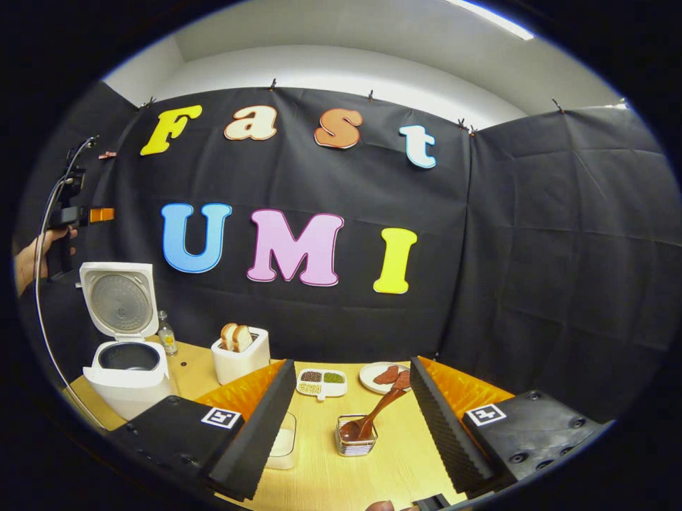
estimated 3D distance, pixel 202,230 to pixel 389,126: 99.5 cm
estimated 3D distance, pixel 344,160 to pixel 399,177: 25.4 cm
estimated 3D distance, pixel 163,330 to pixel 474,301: 126.6 cm
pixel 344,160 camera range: 88.8 cm
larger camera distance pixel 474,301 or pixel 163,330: Pixel 474,301
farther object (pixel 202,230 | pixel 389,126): Pixel 389,126
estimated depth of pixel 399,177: 92.1 cm
